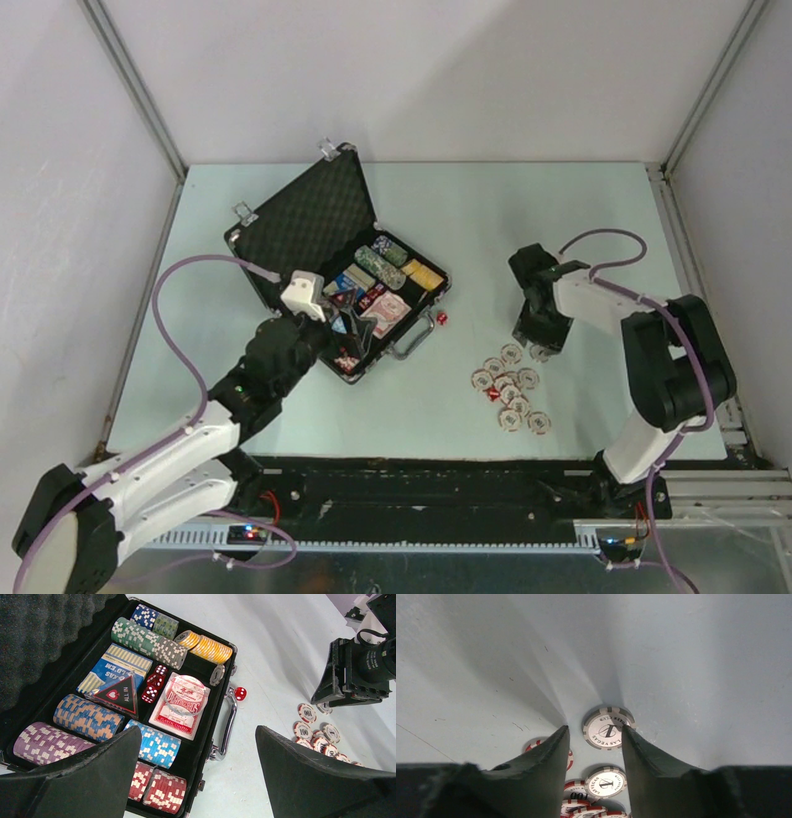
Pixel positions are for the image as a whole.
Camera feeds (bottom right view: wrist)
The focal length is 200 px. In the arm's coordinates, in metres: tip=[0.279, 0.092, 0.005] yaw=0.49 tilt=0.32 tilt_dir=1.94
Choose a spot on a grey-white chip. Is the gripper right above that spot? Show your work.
Grey-white chip: at (609, 727)
Going straight down, the gripper lands at: (594, 730)
Error right in the image: about 0.010 m
Error up in the image: about 0.002 m
Image right, in the arm's axes = (cos(yaw), sin(yaw)) = (cos(0.49), sin(0.49)) = (0.882, 0.471)
Image up, in the arm's axes = (-sin(yaw), cos(yaw)) = (-0.471, 0.882)
Move = error right * image right + error up * image up = 0.010 * (0.882, 0.471) + 0.002 * (-0.471, 0.882) = (0.008, 0.006) m
Target = tip + move = (0.279, 0.092) + (0.008, 0.006) = (0.287, 0.098) m
Distance to move = sqrt(0.008^2 + 0.006^2) = 0.010 m
Lined up (within 0.02 m)? 0.010 < 0.02, so yes
